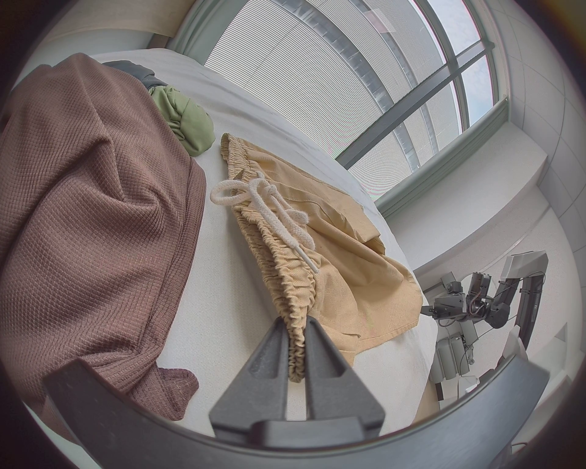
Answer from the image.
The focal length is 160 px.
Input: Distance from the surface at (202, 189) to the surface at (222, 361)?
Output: 15.6cm
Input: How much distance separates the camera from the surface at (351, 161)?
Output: 132.0cm
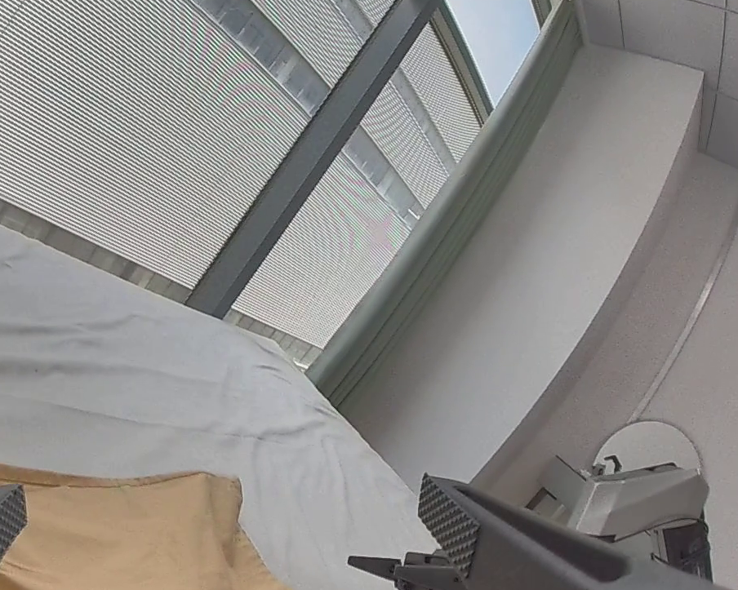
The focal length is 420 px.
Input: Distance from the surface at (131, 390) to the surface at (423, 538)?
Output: 81.9cm
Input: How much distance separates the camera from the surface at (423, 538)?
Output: 103.7cm
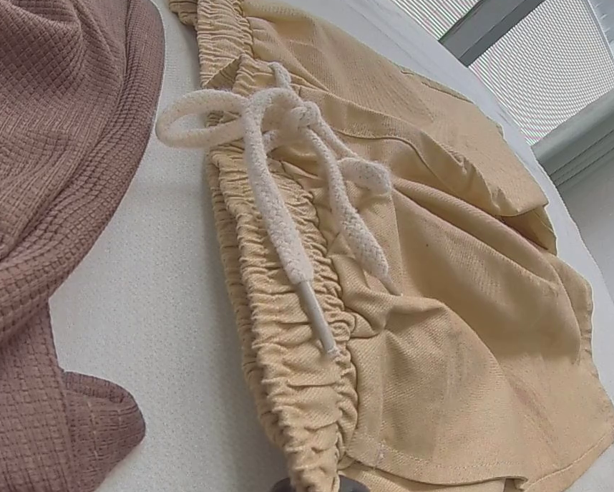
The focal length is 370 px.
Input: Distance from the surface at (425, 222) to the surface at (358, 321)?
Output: 7.7cm
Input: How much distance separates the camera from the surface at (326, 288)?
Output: 10.1cm
